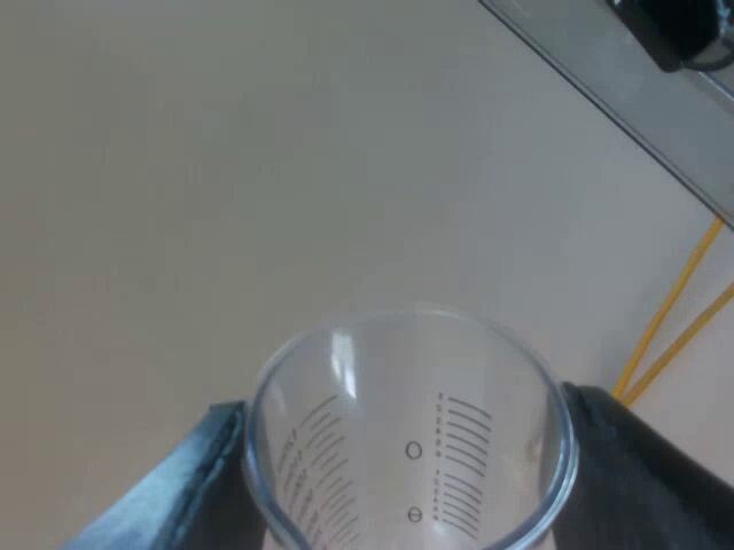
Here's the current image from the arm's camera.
Need depth of the point at column 447, row 529 from the camera. In cm, please. Reply in plain English. I'd say 15.7 cm.
Which has the lower depth value, the point at column 562, row 477 or the point at column 684, row 431? Reply in plain English. The point at column 562, row 477 is in front.
Depth reading at the point at column 195, row 133? In cm, please. Reply in plain English. The point at column 195, row 133 sits about 56.9 cm away.
What depth would a depth sensor at the camera report for the point at column 588, row 524? In cm, please. Reply in plain English. I'd say 9.1 cm.
I'd like the distance from the camera to the point at column 547, row 397. In cm, please. Reply in plain English. 11.2 cm, roughly.
Could you estimate how far the point at column 565, row 505 is from the camera? In cm, please. Reply in plain English. Estimated at 10.0 cm.
